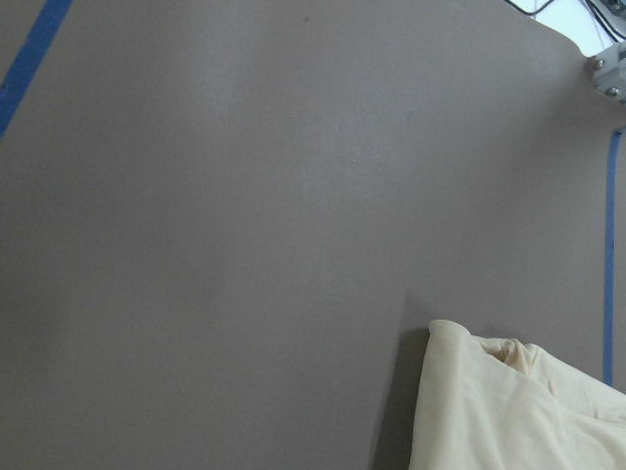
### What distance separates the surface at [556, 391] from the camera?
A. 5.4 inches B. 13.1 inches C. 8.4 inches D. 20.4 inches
B. 13.1 inches

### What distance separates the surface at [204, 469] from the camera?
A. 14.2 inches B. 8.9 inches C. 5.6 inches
B. 8.9 inches

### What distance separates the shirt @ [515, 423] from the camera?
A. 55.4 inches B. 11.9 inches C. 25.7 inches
B. 11.9 inches

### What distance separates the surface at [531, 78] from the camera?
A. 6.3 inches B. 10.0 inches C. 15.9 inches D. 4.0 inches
C. 15.9 inches

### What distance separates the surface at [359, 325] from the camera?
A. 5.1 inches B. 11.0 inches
B. 11.0 inches

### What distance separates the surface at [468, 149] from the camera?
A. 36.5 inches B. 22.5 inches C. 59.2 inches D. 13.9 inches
D. 13.9 inches

